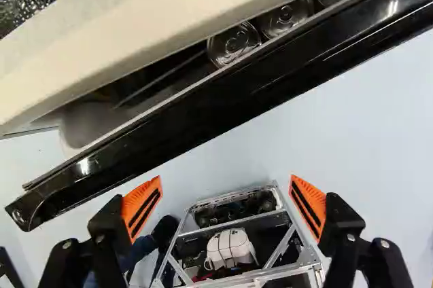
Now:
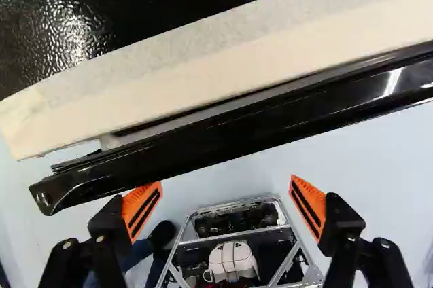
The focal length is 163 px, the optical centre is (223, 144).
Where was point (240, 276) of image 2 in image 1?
[238, 261]
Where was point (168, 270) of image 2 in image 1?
[167, 262]
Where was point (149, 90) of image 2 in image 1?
[61, 56]
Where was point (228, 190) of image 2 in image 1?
[225, 181]
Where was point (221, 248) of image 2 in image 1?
[218, 237]
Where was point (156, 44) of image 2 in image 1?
[60, 7]
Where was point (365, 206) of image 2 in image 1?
[365, 186]
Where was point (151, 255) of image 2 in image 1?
[156, 250]
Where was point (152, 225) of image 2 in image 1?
[154, 220]
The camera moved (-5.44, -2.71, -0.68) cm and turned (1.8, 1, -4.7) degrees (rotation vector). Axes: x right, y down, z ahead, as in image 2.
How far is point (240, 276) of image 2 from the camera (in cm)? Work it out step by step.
Match in image 1: (238, 261)
Lens distortion: small
With the camera's turn undone = (238, 261) rotated by (-1.8, -1, 4.7) degrees = (225, 270)
Disparity in x = 225 - 240 = -15 px
Pixels from centre = 225 - 223 = 2 px
Depth = (focal length · move right - pixels from centre · move ahead) / disparity = (163 · (-5.44) - 2 · (-0.68)) / (-15) = (-886.72 - (-1.36)) / (-15) = -885.36 / (-15) = 59.0 cm
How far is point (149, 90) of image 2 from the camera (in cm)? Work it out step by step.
Match in image 1: (61, 56)
Lens distortion: too large to triangulate
Depth ≈ 11.3 cm
